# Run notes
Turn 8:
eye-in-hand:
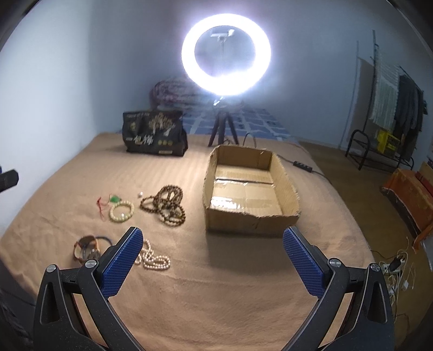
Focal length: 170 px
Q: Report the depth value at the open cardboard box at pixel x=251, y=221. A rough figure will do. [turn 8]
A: approximately 0.25 m
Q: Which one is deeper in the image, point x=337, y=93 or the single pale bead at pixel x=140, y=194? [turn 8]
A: point x=337, y=93
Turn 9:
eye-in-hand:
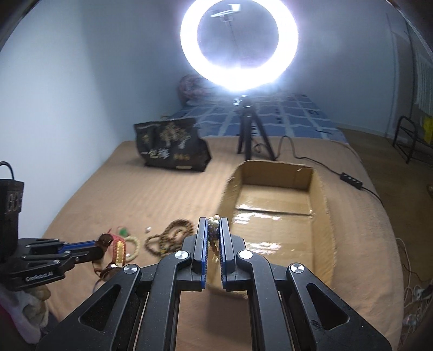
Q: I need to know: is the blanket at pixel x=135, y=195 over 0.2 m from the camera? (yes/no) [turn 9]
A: yes
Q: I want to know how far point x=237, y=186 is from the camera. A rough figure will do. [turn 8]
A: approximately 0.40 m
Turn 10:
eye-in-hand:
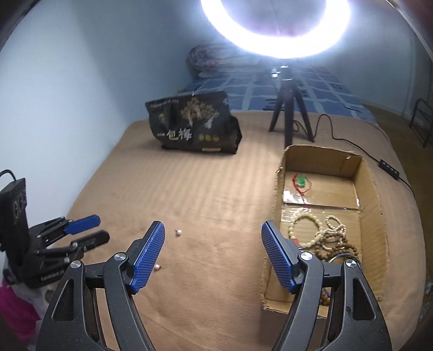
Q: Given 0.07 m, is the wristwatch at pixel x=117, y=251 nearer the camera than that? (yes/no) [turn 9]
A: no
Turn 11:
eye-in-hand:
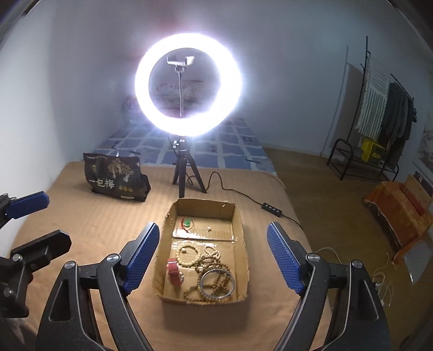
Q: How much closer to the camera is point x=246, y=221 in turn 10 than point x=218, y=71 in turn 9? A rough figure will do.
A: 0.05 m
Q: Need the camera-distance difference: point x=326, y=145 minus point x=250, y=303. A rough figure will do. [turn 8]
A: approximately 1.56 m
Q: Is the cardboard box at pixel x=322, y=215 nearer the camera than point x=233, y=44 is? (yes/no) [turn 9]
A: yes
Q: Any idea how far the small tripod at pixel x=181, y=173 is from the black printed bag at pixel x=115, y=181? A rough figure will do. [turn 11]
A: approximately 0.22 m
